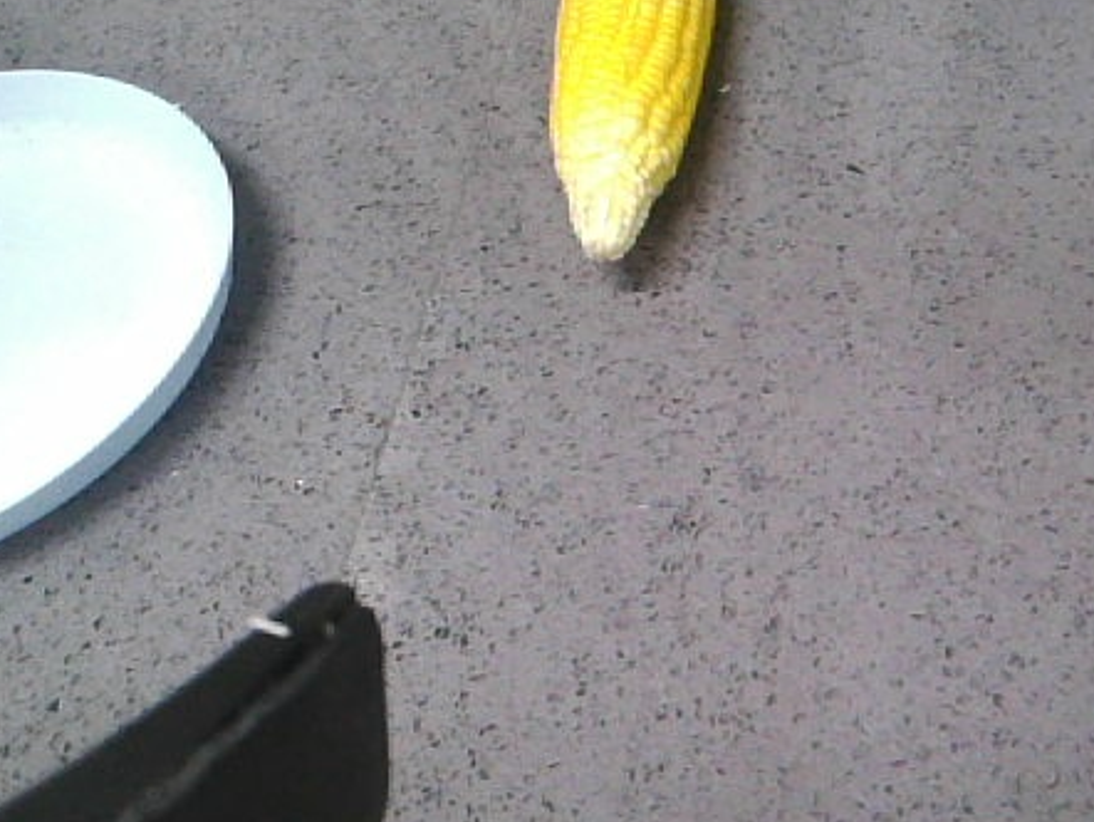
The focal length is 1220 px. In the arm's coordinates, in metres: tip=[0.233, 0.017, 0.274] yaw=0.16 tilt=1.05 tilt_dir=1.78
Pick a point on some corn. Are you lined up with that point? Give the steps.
Corn: at (634, 21)
Where the gripper would land, going straight down: below the picture
Error right in the picture ≈ -0.042 m
Error up in the picture ≈ 0.256 m
Picture right, in the arm's axes = (cos(yaw), sin(yaw)) = (cos(0.16), sin(0.16)) = (0.987, 0.159)
Picture up, in the arm's axes = (-sin(yaw), cos(yaw)) = (-0.159, 0.987)
Move = error right · picture right + error up · picture up = -0.042 · (0.987, 0.159) + 0.256 · (-0.159, 0.987) = (-0.082, 0.246) m
Target = tip + move = (0.233, 0.017) + (-0.082, 0.246) = (0.151, 0.263) m
Length of the move = √((-0.082)² + 0.246²) = 0.259 m
Lined up (within 0.02 m)? 0.259 ≥ 0.02, so no
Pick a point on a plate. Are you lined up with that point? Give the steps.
Plate: at (85, 194)
Where the gripper would land, going straight down: below the picture
Error right in the picture ≈ -0.221 m
Error up in the picture ≈ 0.232 m
Picture right, in the arm's axes = (cos(yaw), sin(yaw)) = (cos(0.16), sin(0.16)) = (0.987, 0.159)
Picture up, in the arm's axes = (-sin(yaw), cos(yaw)) = (-0.159, 0.987)
Move = error right · picture right + error up · picture up = -0.221 · (0.987, 0.159) + 0.232 · (-0.159, 0.987) = (-0.255, 0.194) m
Target = tip + move = (0.233, 0.017) + (-0.255, 0.194) = (-0.022, 0.211) m
Length of the move = √((-0.255)² + 0.194²) = 0.320 m
Lined up (within 0.02 m)? 0.320 ≥ 0.02, so no
